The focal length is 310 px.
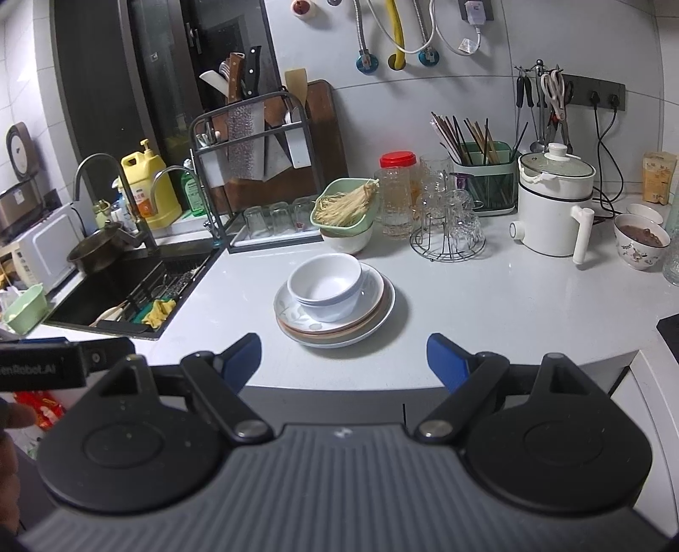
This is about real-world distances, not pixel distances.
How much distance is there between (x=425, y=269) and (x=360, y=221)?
0.16 m

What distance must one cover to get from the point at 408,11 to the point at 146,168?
3.113 ft

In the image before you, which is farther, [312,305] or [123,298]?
[123,298]

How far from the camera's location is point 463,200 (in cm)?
55.3

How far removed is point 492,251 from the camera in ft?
2.03

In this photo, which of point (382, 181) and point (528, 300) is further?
point (382, 181)

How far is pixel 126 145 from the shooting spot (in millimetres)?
995

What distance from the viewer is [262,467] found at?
0.145ft

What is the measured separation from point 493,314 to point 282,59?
0.77 metres

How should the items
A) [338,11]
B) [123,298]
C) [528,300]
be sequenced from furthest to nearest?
[123,298] > [338,11] > [528,300]

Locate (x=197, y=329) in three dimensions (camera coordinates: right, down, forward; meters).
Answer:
(-0.290, 0.138, 0.570)

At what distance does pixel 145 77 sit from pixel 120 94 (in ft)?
0.47

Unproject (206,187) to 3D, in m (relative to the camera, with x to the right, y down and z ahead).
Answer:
(-0.344, -0.184, 0.726)

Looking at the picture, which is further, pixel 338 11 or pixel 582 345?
pixel 338 11

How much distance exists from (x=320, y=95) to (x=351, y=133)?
13.3 cm

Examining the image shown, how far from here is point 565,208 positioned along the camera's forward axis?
486 mm

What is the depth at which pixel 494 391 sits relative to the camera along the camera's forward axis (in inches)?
2.75

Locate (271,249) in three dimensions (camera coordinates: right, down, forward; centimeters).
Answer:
(-18.7, -3.0, 80.3)

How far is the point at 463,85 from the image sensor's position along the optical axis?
0.68 metres

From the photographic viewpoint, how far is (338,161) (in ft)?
2.53

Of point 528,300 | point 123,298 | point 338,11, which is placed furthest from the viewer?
point 123,298

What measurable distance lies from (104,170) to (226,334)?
113.6 cm

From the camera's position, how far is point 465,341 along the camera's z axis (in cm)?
43.5
